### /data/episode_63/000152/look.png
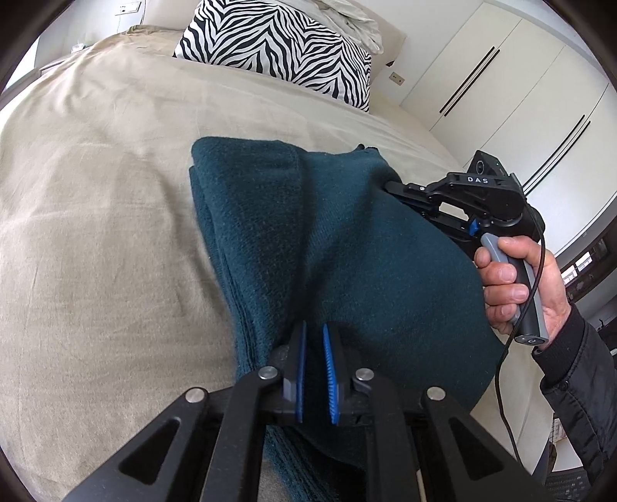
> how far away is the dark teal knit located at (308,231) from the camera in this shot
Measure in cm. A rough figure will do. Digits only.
13
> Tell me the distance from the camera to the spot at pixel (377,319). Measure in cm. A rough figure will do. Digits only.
12
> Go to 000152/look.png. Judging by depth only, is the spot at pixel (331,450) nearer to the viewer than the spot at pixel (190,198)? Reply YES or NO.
YES
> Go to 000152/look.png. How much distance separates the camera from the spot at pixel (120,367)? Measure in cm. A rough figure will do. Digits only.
7
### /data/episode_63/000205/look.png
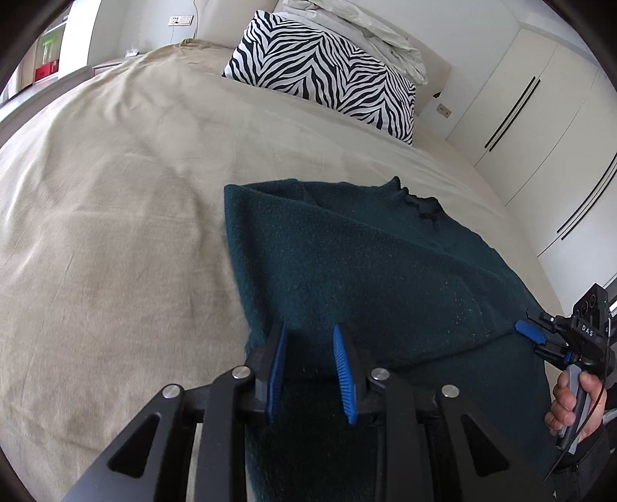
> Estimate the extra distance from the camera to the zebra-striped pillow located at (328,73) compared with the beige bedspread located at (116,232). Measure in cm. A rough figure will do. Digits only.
34
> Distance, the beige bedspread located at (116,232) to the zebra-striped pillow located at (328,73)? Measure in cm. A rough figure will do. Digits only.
62
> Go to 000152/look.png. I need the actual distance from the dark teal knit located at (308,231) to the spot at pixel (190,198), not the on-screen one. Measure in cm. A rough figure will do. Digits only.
8
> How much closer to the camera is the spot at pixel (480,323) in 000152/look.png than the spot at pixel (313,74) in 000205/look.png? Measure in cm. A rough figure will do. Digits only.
31
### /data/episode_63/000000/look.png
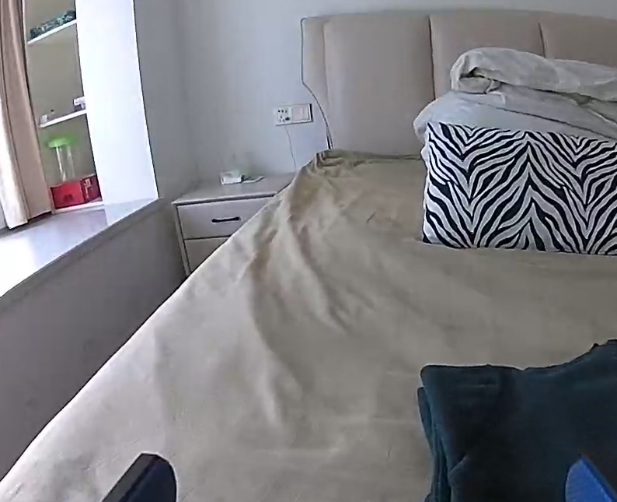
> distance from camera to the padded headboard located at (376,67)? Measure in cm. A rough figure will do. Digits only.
179
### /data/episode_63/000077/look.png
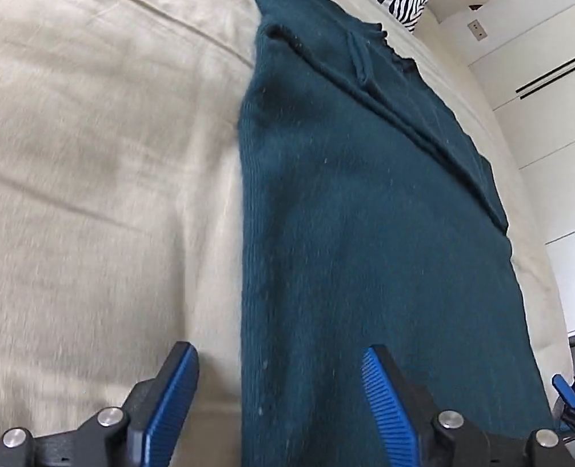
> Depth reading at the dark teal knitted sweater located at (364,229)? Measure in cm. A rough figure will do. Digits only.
20
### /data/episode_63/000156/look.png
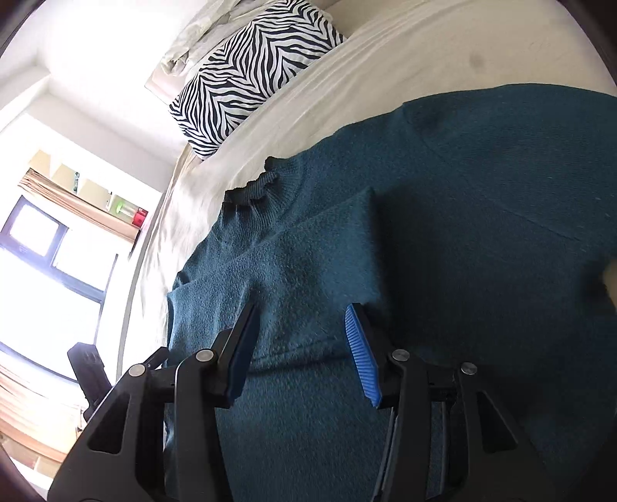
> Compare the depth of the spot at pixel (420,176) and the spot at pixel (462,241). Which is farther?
spot at pixel (420,176)
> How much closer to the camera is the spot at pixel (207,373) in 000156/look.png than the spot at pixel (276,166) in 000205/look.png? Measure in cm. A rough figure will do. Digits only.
16
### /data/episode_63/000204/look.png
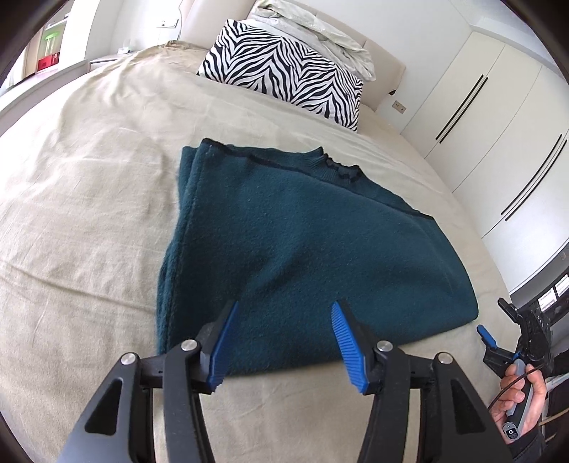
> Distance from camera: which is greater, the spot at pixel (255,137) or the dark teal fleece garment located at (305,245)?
spot at pixel (255,137)
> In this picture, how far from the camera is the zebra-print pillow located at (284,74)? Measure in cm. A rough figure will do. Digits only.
53
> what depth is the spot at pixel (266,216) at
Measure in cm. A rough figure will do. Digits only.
21
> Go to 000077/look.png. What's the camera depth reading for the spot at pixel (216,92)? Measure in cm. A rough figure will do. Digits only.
18
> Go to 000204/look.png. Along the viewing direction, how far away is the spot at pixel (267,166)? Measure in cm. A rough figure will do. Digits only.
27
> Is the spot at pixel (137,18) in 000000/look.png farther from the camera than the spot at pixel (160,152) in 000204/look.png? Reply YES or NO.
YES
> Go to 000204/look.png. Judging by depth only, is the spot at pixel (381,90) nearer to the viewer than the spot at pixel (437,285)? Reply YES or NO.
NO
